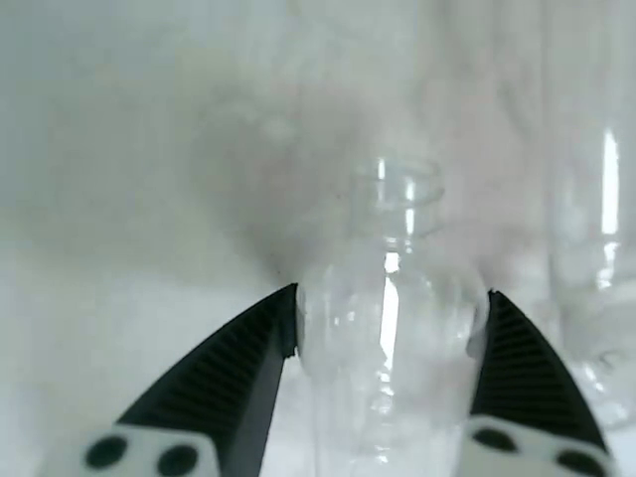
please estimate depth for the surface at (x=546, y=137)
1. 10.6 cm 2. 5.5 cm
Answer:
1. 10.6 cm
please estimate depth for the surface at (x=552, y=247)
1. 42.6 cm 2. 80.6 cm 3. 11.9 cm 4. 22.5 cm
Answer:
3. 11.9 cm
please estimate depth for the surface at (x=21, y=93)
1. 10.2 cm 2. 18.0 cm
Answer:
1. 10.2 cm
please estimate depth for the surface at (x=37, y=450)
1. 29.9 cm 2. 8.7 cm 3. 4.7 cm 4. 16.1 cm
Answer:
4. 16.1 cm
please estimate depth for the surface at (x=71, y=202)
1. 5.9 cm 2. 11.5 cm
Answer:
2. 11.5 cm
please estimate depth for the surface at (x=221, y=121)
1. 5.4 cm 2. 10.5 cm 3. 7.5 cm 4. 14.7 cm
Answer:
2. 10.5 cm
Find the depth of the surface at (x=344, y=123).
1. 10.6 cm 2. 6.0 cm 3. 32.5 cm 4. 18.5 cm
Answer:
1. 10.6 cm
